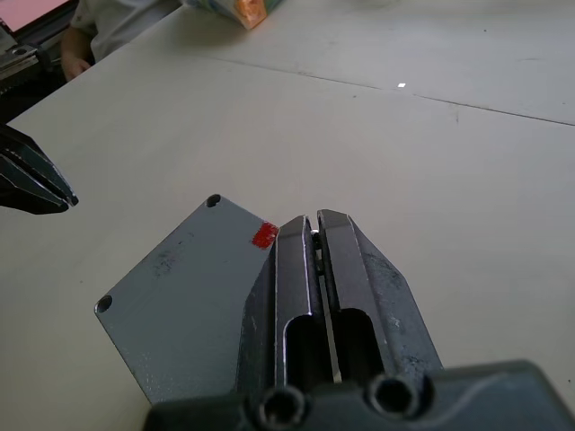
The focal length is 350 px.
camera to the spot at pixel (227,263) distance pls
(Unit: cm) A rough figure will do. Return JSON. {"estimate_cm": 13}
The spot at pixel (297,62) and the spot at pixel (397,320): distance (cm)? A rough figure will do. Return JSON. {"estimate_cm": 37}
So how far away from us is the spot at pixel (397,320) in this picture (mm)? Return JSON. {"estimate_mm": 61}
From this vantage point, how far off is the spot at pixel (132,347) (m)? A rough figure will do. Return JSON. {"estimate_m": 0.12}
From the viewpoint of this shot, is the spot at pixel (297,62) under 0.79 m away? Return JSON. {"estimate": true}
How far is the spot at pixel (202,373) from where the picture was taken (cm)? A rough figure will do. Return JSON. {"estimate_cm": 11}
